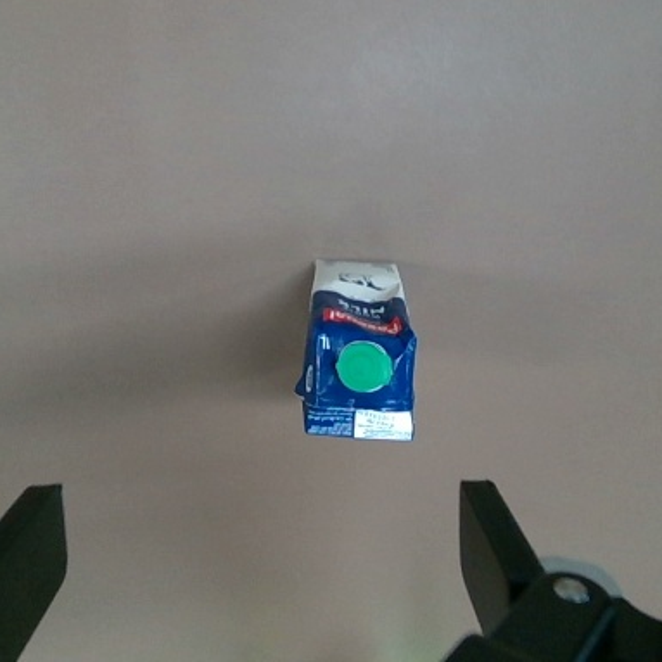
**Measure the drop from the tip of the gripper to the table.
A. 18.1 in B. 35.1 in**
A

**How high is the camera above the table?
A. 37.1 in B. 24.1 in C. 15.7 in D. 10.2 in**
B

